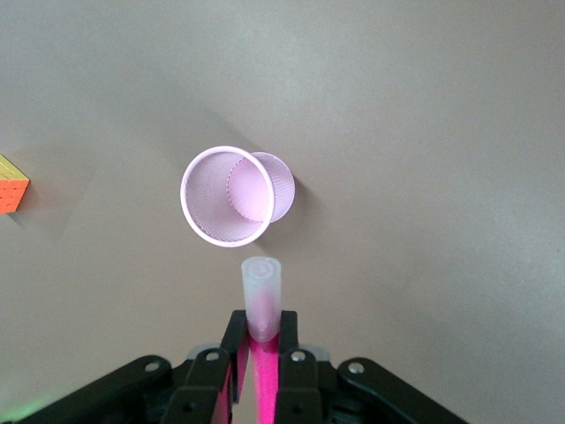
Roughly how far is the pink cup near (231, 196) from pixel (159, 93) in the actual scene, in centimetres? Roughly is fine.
I'd say 15 centimeters.
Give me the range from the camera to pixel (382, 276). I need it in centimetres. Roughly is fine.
37 centimeters, roughly.
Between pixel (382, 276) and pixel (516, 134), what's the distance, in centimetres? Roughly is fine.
Approximately 19 centimeters.
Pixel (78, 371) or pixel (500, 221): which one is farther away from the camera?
Pixel (78, 371) is further.
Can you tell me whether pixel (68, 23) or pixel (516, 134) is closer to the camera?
Pixel (516, 134) is nearer the lens.
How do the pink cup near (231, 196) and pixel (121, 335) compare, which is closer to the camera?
The pink cup near (231, 196).
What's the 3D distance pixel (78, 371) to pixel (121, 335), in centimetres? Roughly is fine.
It comes to 11 centimeters.
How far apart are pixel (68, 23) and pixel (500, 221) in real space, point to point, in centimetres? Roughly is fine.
~54 centimeters
